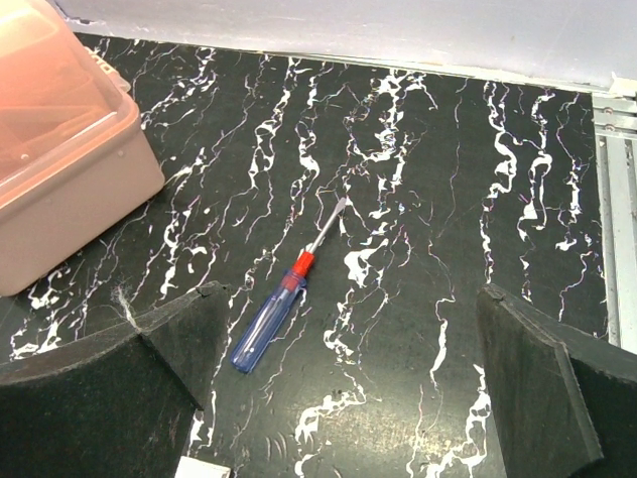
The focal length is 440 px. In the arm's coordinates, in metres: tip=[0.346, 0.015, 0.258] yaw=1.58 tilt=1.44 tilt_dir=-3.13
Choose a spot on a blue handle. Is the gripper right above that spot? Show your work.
Blue handle: at (247, 352)
Going straight down, the gripper lands at: (368, 422)
Gap right in the image ≈ -0.102 m
Gap up in the image ≈ 0.054 m
Image right, in the arm's axes = (cos(yaw), sin(yaw)) = (cos(1.58), sin(1.58)) = (-0.009, 1.000)
Image up, in the arm's axes = (-sin(yaw), cos(yaw)) = (-1.000, -0.009)
Move = gap right × image right + gap up × image up = -0.102 × (-0.009, 1.000) + 0.054 × (-1.000, -0.009) = (-0.053, -0.102) m
Goal = tip + move = (0.346, 0.015) + (-0.053, -0.102) = (0.293, -0.087) m
Length of the move = √((-0.053)² + (-0.102)²) = 0.115 m
Lined up (within 0.02 m)? 0.115 ≥ 0.02, so no
